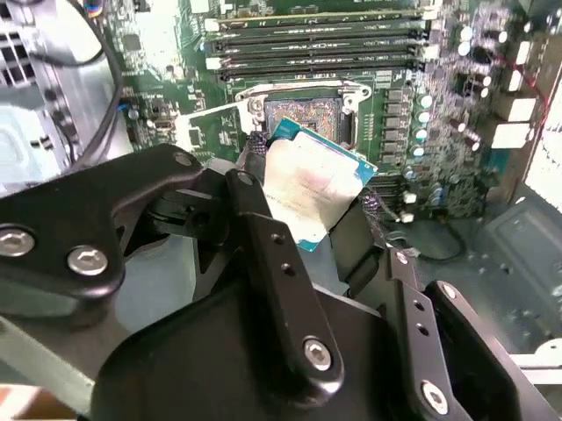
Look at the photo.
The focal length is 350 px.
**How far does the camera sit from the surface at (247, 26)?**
237 mm

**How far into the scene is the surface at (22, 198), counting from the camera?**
65 mm

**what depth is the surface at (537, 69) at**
235 mm

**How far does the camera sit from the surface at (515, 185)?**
266 mm

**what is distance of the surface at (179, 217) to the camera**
102 mm

